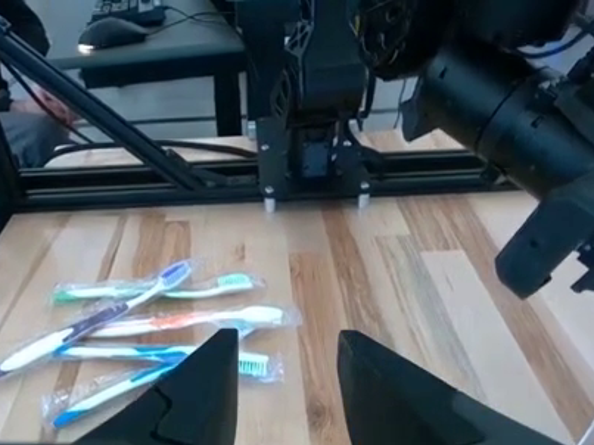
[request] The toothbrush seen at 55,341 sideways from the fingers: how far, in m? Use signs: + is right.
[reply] -0.165
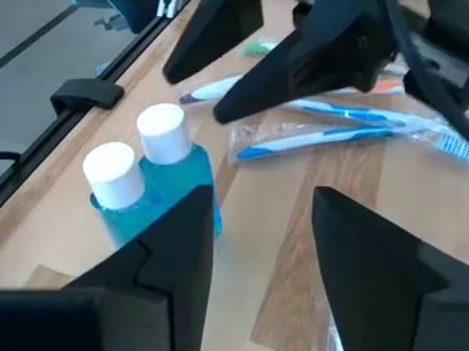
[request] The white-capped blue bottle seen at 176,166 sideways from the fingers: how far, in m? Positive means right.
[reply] -0.033
